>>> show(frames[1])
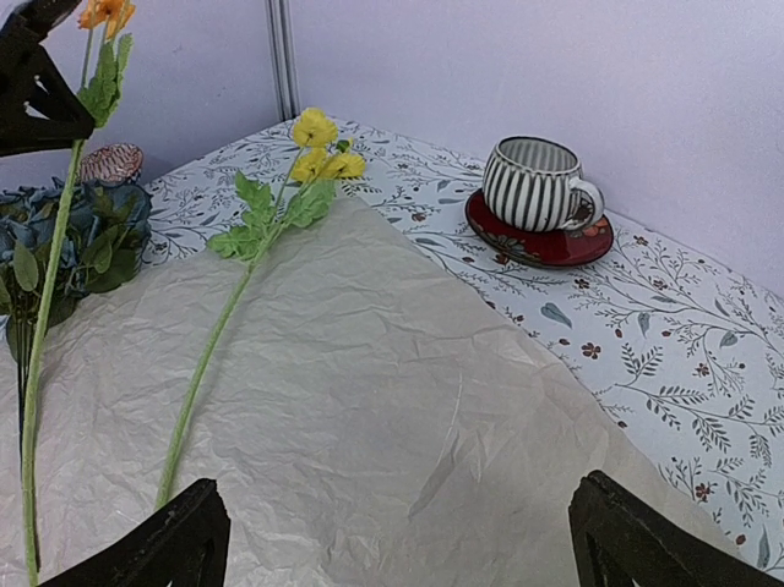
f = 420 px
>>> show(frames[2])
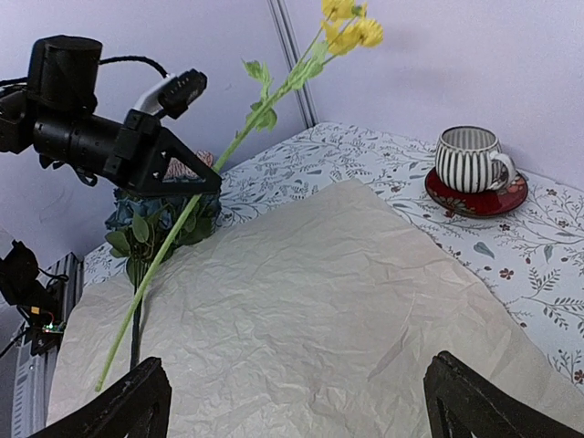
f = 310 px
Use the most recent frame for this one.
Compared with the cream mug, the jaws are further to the left in the image.
